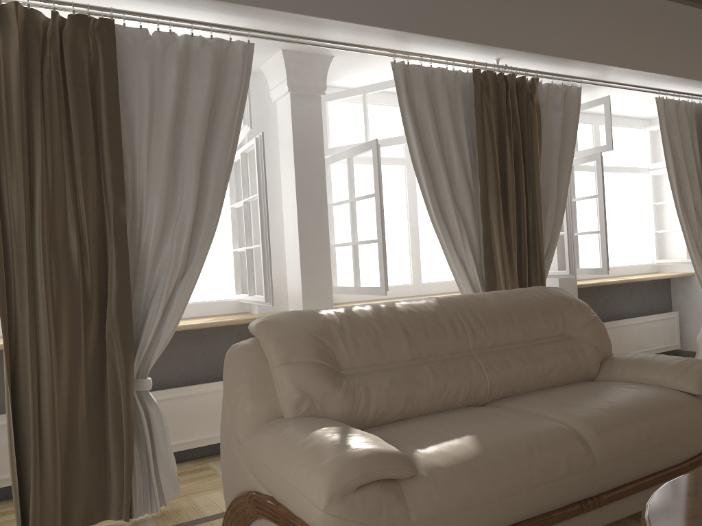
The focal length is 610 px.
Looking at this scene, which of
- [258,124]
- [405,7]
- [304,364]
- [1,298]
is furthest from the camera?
[258,124]

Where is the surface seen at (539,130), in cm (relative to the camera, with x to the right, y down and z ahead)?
(121, -85, 389)

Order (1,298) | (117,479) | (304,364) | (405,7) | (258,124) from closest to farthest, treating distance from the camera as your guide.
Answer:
(304,364) → (1,298) → (117,479) → (405,7) → (258,124)

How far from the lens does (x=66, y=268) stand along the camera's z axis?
98.5 inches

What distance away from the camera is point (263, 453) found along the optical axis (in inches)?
77.6

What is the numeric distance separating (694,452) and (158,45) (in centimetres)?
286

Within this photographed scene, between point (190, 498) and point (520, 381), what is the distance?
5.42 feet

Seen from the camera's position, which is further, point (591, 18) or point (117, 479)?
point (591, 18)

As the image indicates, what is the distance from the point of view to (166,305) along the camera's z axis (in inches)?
110

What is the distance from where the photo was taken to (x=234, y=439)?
2218 mm

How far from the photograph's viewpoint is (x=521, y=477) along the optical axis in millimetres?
1935

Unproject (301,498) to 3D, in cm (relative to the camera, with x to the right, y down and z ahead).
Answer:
(-14, 66, 170)

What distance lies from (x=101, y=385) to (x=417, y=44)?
244cm

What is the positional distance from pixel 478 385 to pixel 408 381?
343mm

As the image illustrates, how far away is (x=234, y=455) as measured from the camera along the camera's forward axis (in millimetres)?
2266

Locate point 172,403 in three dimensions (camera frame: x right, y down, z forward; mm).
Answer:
(-990, 781, 3372)

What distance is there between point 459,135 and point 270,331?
75.5 inches

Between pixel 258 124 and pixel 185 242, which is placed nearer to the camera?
pixel 185 242

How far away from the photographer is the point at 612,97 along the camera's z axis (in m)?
4.96

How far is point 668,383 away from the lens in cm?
263

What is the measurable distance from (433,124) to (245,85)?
1.14 meters

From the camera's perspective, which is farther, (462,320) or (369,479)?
(462,320)

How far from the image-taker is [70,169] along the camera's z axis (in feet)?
8.35
